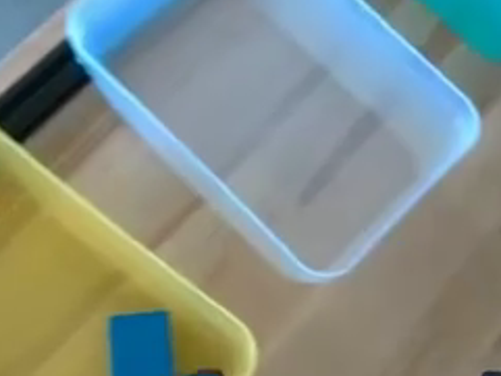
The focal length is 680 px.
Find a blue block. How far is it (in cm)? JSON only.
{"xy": [136, 360], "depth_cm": 32.9}
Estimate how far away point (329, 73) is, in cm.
40.3
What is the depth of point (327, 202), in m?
0.389
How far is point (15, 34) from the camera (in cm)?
123.2
